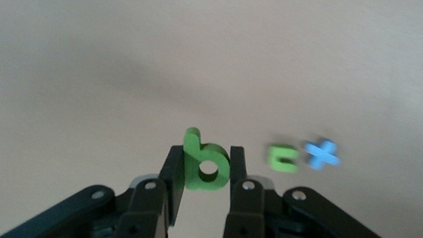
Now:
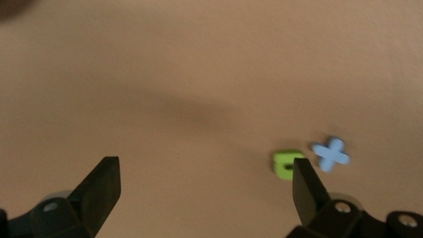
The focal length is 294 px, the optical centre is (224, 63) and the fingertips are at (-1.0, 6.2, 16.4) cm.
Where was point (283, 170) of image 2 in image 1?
[276, 162]
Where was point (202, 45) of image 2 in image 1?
[219, 37]
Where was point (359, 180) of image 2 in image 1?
[344, 182]
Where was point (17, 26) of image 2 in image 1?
out of view
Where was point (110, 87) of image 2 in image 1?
[128, 64]
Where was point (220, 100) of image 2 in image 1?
[227, 90]
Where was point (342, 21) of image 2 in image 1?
[350, 35]
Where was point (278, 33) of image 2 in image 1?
[291, 37]
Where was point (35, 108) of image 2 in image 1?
[55, 73]
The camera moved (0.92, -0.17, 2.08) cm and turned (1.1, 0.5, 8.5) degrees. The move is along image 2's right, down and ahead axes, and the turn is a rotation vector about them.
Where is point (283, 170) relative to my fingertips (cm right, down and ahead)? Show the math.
In image 1: (276, 162)
Lens distortion: small, but the point shifts too little to triangulate reliably
Estimated depth ≈ 24.7 cm
Right of the camera = (x − centre x) × depth ÷ focal length = (283 − 224) × 24.7 ÷ 294 = 5.0 cm
Down from the camera = (y − centre y) × depth ÷ focal length = (170 − 63) × 24.7 ÷ 294 = 9.0 cm
Offset = (right, down, depth) − fingertips = (5.0, 9.0, 24.7) − (-1.0, 6.2, 16.4) = (6.0, 2.8, 8.3) cm
Would the fingertips close on that exact spot? no
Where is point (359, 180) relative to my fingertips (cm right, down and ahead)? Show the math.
In image 1: (344, 182)
Lens distortion: small
Without the rotation = (344, 182) rotated by (-1.1, -0.5, -8.5) degrees = (359, 169)
Disparity in y = 169 − 180 = -11 px
Pixels from centre = 169 − 63 = 106 px
Depth = (focal length × move down − pixels from centre × move ahead) ÷ disparity = (294 × (-0.17) − 106 × 2.08) ÷ (-11) = (-49.98 − 220.48) ÷ (-11) = -270.46 ÷ (-11) = 24.6 cm
Right of the camera ≈ 11.3 cm
Down from the camera ≈ 9.9 cm
Offset = (right, down, depth) − fingertips = (11.3, 9.9, 24.6) − (-1.0, 6.2, 16.4) = (12.3, 3.7, 8.2) cm
Would the fingertips close on that exact spot? no
